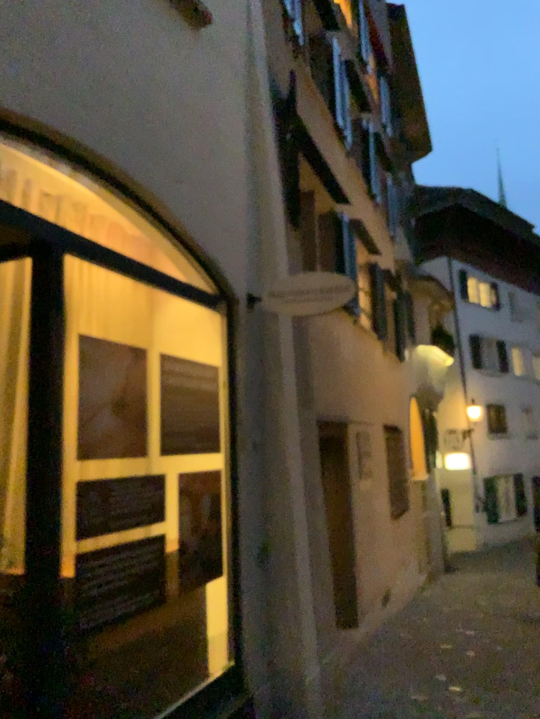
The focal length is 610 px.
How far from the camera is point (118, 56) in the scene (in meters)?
2.84

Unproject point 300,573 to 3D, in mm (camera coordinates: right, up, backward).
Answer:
(211, -1457, -3982)

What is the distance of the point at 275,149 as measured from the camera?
4.61 m

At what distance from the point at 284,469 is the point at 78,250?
212 centimetres

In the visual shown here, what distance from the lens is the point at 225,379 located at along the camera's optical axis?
3.70 meters

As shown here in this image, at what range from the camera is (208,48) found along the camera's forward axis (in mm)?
3797

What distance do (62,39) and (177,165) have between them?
917 millimetres

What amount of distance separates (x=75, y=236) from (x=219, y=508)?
1762mm

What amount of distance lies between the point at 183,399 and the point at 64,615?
1.28 meters

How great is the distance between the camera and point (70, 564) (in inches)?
90.2

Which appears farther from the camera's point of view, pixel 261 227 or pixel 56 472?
pixel 261 227

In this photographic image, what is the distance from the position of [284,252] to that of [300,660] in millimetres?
2730

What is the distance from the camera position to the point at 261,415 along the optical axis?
394cm

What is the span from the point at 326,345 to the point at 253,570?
1.85m

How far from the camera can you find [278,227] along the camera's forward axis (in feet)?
14.2

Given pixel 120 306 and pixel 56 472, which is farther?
pixel 120 306

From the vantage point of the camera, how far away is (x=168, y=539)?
291 centimetres

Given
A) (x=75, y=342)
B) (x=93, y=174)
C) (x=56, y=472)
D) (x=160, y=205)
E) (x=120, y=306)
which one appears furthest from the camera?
(x=120, y=306)

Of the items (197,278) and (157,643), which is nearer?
(157,643)

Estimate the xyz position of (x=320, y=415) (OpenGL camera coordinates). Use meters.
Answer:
(0.39, -0.49, -4.59)

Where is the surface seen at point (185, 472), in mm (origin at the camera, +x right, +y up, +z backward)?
(-432, -625, -3148)

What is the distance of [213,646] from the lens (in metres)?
3.37

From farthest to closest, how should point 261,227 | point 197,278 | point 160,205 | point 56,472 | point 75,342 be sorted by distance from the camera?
1. point 261,227
2. point 197,278
3. point 160,205
4. point 75,342
5. point 56,472
